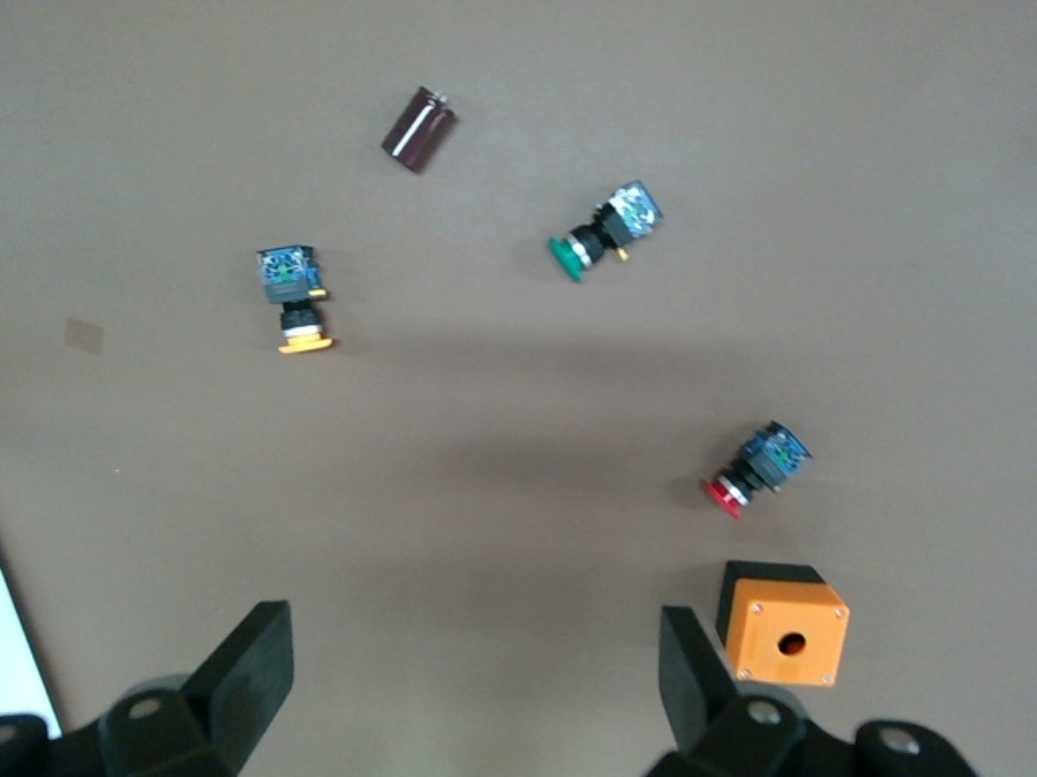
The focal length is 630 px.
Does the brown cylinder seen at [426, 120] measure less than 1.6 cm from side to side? No.
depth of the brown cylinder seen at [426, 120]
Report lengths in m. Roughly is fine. Around 0.43 m.
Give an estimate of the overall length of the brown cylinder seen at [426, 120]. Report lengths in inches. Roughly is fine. Around 2 in.
